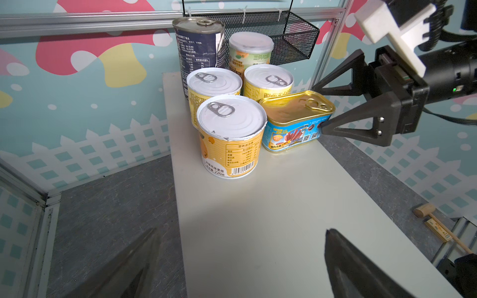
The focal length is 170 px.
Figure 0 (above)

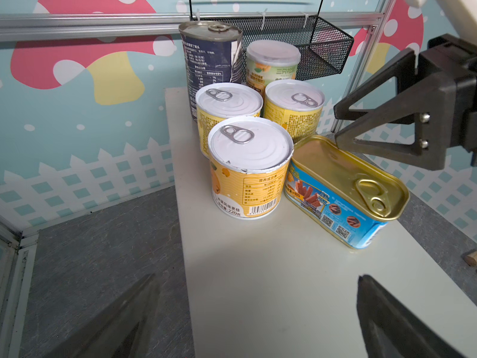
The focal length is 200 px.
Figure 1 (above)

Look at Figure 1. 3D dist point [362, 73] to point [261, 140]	85 centimetres
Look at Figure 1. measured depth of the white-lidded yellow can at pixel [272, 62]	25 centimetres
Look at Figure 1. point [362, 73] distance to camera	77 centimetres
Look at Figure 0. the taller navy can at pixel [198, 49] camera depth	23 centimetres
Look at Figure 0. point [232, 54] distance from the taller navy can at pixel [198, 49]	7 centimetres
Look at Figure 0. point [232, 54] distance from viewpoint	28 centimetres
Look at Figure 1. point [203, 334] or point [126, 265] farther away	Point [126, 265]
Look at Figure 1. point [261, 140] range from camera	18 centimetres
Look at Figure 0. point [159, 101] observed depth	56 centimetres
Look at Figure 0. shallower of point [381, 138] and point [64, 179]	Point [381, 138]
